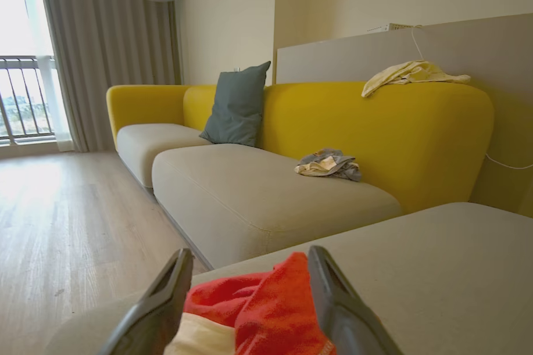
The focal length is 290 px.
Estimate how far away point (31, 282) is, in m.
1.023
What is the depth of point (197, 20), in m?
2.627
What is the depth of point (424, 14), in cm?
123.2
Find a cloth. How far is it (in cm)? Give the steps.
Pixel: (326, 163)
Edge pixels: (300, 160), (358, 166)
Size in the image = sqrt((358 - 300)**2 + (166 - 160)**2) = 58 px
True size ~ 18.8 cm
Distance from the camera = focal length * true size / size in the image = 290 * 18.8 / 58 = 94.0 cm
